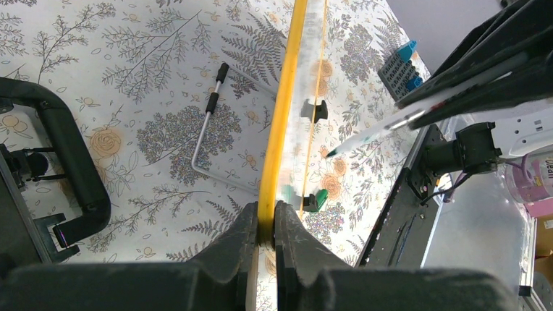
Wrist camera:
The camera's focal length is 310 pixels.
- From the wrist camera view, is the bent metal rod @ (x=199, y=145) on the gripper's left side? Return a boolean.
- true
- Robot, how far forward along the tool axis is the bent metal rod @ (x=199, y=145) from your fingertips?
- 174 millimeters
